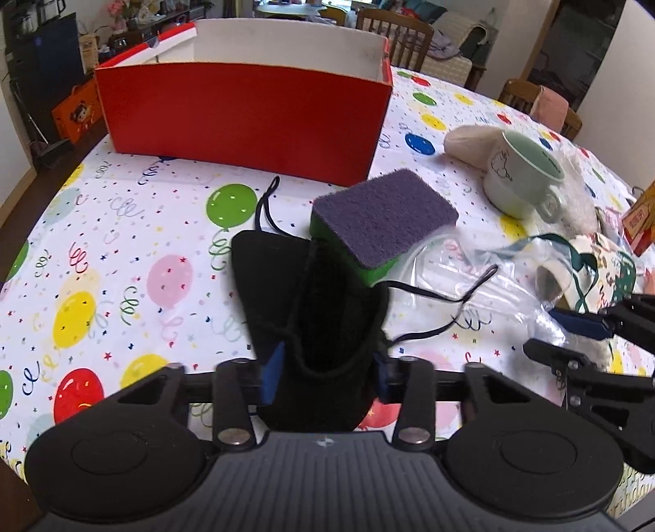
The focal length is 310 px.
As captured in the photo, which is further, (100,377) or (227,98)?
(227,98)

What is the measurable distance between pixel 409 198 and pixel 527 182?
139 millimetres

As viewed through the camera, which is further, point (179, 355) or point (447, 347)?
point (447, 347)

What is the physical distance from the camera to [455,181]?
31.2cm

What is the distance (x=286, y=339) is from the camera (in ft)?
0.550

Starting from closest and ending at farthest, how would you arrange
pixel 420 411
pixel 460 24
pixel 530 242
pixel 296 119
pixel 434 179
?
pixel 420 411 → pixel 296 119 → pixel 530 242 → pixel 434 179 → pixel 460 24

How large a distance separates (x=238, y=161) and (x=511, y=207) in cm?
28.0

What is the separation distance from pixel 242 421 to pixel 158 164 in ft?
0.915

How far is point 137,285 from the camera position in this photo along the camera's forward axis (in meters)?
0.183

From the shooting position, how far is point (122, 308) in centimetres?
17.2

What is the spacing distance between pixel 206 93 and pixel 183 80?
0.024 m

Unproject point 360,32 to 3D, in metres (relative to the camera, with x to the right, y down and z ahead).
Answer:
(0.045, -0.303, 0.301)

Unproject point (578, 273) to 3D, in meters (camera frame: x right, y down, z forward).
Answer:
(0.233, 0.002, 0.211)

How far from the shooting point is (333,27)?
0.302 meters

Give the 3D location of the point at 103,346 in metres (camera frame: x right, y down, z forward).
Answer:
(-0.142, 0.048, 0.155)

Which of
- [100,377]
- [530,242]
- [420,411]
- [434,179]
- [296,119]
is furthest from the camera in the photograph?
[434,179]

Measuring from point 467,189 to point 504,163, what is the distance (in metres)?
0.058

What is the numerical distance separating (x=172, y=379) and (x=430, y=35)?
6.290 feet

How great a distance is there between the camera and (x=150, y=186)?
0.238 meters

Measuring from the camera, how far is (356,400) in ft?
0.485

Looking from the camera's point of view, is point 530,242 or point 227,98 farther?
point 530,242

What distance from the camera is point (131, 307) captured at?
0.173 metres

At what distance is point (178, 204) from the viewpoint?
230 millimetres
